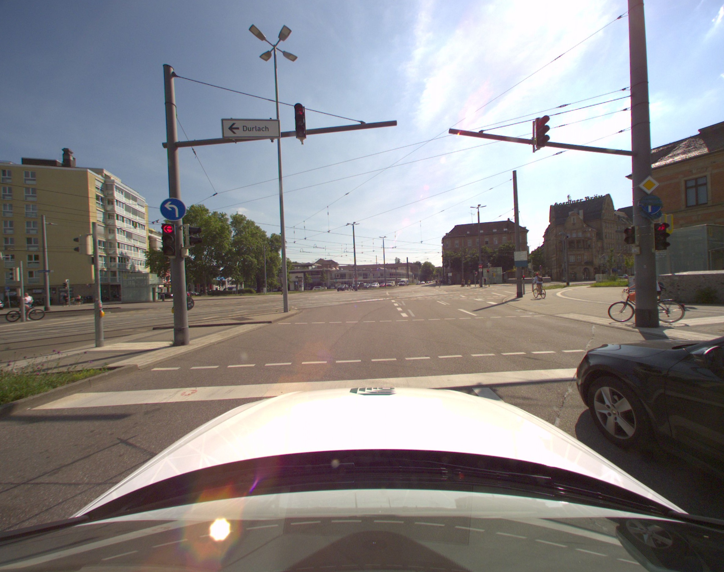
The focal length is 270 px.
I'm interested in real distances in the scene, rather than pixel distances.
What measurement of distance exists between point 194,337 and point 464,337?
7.99 meters

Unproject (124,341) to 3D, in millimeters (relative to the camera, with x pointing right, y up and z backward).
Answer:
(-7375, -1687, -8724)

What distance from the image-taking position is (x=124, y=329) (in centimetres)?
1164

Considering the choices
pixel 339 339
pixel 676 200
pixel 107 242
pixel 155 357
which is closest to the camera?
pixel 155 357

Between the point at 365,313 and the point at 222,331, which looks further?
the point at 365,313

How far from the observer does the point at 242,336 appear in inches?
336

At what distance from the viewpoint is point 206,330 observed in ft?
33.6

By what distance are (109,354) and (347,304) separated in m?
14.5

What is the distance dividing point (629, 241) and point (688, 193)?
2612 cm

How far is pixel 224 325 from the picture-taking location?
440 inches

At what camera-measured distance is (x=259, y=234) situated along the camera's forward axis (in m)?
73.2

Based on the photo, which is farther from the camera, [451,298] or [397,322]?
[451,298]

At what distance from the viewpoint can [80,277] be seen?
157ft

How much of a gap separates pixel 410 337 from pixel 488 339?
2081 mm

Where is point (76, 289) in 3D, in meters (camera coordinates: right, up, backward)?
(-48.58, -0.63, -47.97)

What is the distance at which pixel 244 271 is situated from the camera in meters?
71.3

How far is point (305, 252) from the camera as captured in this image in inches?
1229

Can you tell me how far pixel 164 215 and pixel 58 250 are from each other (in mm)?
60790

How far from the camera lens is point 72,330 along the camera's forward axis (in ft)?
38.5

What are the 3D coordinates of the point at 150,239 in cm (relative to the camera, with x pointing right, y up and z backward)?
(-5182, 1124, -6864)

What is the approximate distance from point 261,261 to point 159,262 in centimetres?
1973

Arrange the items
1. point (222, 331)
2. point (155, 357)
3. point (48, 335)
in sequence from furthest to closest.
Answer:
1. point (48, 335)
2. point (222, 331)
3. point (155, 357)
